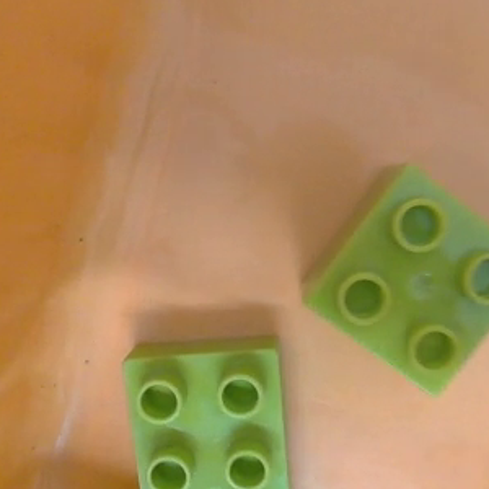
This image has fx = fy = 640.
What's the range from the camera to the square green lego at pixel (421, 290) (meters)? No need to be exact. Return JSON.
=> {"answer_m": 0.12}
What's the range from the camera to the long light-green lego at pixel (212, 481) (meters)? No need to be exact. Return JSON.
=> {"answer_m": 0.13}
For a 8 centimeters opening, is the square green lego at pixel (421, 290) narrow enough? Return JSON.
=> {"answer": true}
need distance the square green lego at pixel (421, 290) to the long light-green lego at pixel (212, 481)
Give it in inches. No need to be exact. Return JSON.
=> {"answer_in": 2}
